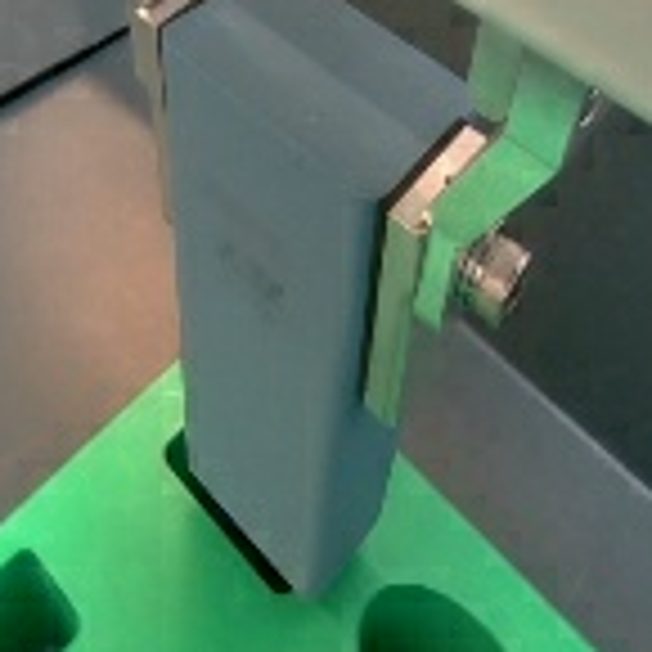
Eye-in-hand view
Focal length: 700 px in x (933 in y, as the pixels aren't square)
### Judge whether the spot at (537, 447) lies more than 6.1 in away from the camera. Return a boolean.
True

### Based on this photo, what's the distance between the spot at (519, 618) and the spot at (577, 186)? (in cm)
13.9

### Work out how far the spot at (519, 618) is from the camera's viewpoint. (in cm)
19.9

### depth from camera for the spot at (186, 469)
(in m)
0.222

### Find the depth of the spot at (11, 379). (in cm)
27.5

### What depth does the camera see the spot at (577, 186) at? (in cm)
28.5

